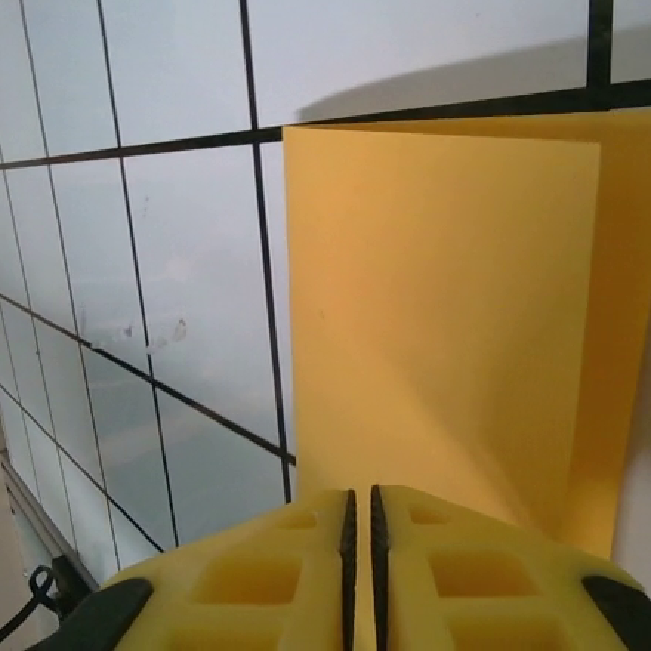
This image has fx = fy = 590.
claw tip to the paper at 441,326 distance: 3.6 cm
